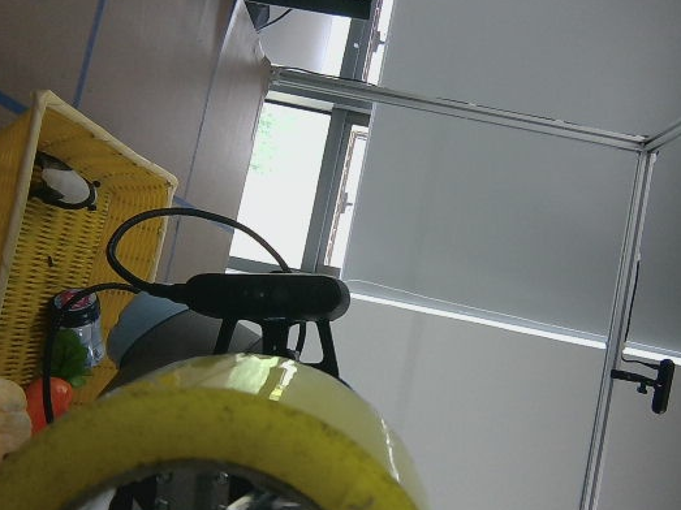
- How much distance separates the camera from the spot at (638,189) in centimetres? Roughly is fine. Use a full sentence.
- The spot at (638,189) sits 139 cm from the camera.
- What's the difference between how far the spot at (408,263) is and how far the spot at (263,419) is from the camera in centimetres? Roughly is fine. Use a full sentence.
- Measured from the camera, the spot at (408,263) sits behind the spot at (263,419) by 241 cm.
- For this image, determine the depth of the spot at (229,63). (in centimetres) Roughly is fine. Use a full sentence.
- Judging by eye, the spot at (229,63) is 111 cm from the camera.
